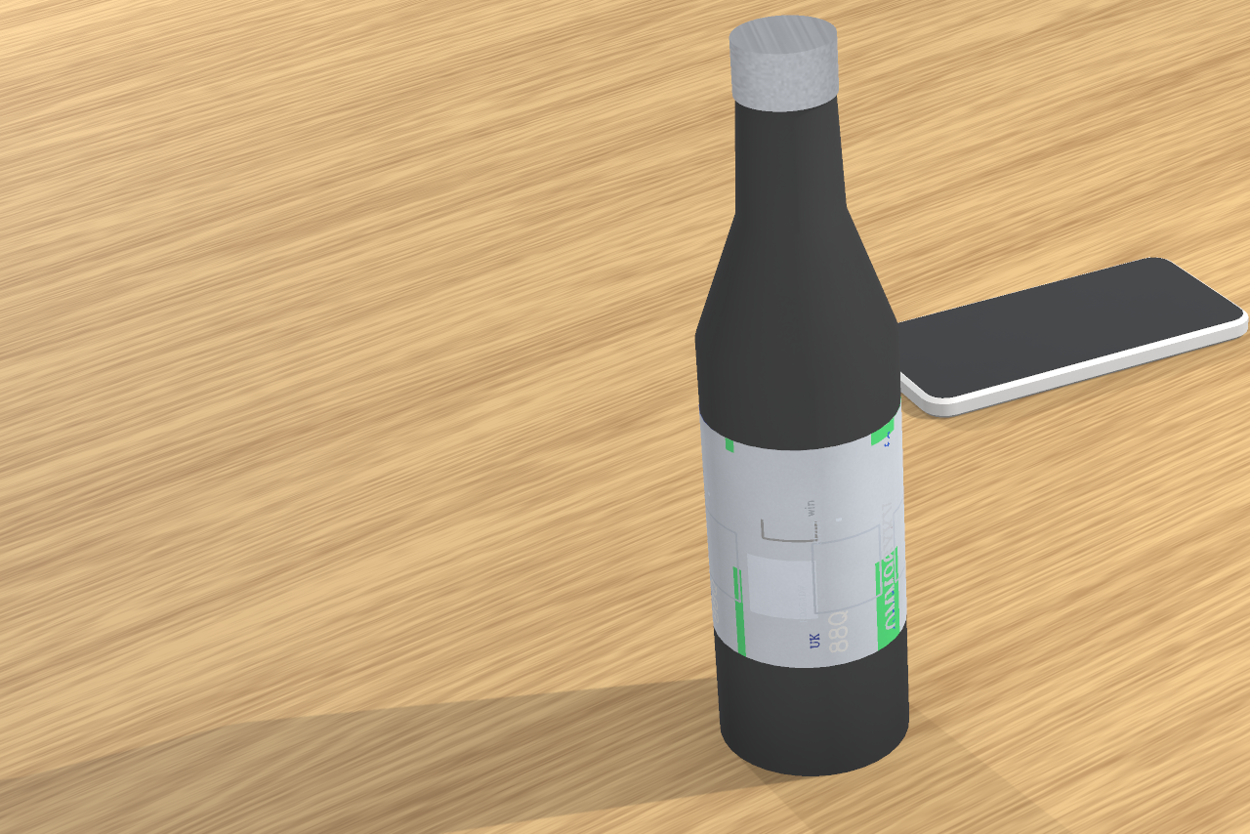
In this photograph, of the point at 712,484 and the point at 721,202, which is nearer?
the point at 712,484

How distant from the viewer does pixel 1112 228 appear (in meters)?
1.20

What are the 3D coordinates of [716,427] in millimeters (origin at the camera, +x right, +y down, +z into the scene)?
(27, 3, 826)

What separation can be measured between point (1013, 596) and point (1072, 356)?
6.32 inches

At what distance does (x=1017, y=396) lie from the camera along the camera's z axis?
3.510ft

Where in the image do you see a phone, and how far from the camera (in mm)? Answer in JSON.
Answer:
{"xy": [1060, 335], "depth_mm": 1099}

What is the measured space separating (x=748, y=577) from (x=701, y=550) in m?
0.15

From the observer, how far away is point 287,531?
1.02 m

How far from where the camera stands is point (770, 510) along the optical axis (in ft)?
2.71

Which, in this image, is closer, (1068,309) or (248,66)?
(1068,309)

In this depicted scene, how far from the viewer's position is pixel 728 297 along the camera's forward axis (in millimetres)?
810

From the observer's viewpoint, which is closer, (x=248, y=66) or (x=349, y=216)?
(x=349, y=216)

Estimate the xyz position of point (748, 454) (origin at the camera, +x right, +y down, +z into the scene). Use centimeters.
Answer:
(3.6, 1.1, 82.0)

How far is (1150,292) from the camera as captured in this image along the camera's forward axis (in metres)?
1.13

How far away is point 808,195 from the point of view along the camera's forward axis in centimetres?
79.3

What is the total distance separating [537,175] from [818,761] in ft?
1.60

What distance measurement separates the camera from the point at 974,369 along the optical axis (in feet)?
3.54

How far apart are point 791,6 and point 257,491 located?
0.53 m
